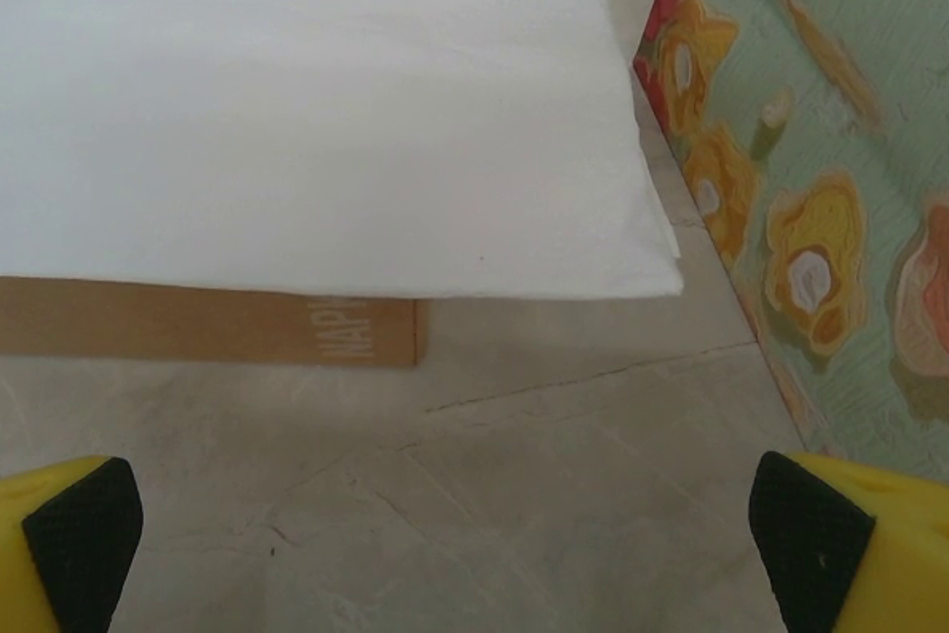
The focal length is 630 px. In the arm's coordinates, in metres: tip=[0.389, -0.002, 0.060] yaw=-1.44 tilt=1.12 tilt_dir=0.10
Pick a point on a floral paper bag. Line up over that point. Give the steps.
Floral paper bag: pixel (833, 187)
Where the gripper would land: (433, 555)
Offset right in the image: about 0.082 m
Offset up in the image: about 0.060 m
Image right, in the arm's axes = (cos(yaw), sin(yaw)) = (cos(-1.44), sin(-1.44)) = (0.130, -0.991)
Image up, in the arm's axes = (-sin(yaw), cos(yaw)) = (0.991, 0.130)
Move = offset right * image right + offset up * image up = 0.082 * (0.130, -0.991) + 0.060 * (0.991, 0.130) = (0.070, -0.073) m
Target = tip + move = (0.389, -0.002) + (0.070, -0.073) = (0.459, -0.075) m
Length of the move = sqrt(0.070^2 + (-0.073)^2) = 0.101 m
Lined up before moving (within 0.02 m)? 0.101 >= 0.02, so no
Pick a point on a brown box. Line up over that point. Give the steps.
Brown box: pixel (177, 322)
Where the gripper would land: (433, 555)
Offset right in the image: about -0.055 m
Offset up in the image: about 0.041 m
Image right, in the arm's axes = (cos(yaw), sin(yaw)) = (cos(-1.44), sin(-1.44)) = (0.130, -0.991)
Image up, in the arm's axes = (-sin(yaw), cos(yaw)) = (0.991, 0.130)
Move = offset right * image right + offset up * image up = -0.055 * (0.130, -0.991) + 0.041 * (0.991, 0.130) = (0.033, 0.060) m
Target = tip + move = (0.389, -0.002) + (0.033, 0.060) = (0.422, 0.058) m
Length of the move = sqrt(0.033^2 + 0.060^2) = 0.068 m
Lined up before moving (within 0.02 m)? 0.068 >= 0.02, so no
